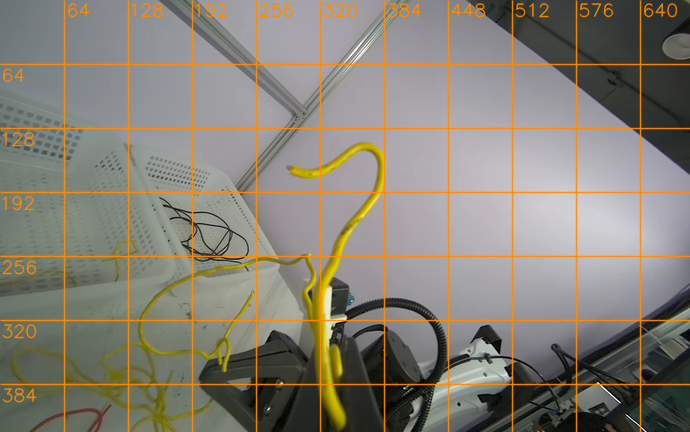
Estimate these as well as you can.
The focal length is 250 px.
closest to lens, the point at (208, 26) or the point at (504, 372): the point at (504, 372)
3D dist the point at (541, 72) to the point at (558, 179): 26.7 centimeters
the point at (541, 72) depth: 66.9 centimeters
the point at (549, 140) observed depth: 65.8 centimeters
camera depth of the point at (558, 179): 65.0 centimeters
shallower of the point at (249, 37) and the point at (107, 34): the point at (107, 34)
